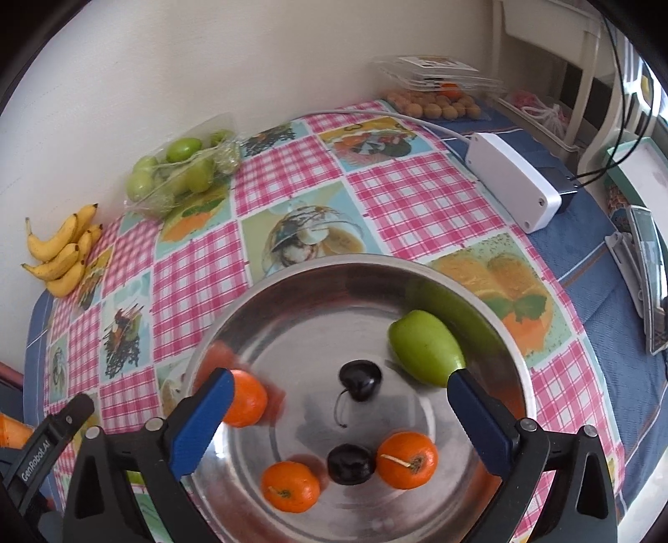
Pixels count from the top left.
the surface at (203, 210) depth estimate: 0.271 m
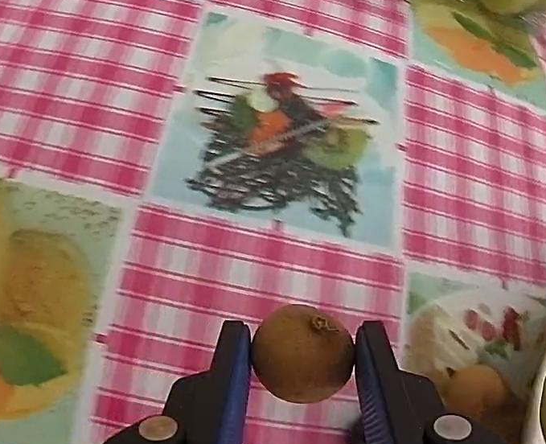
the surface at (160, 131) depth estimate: 0.224 m
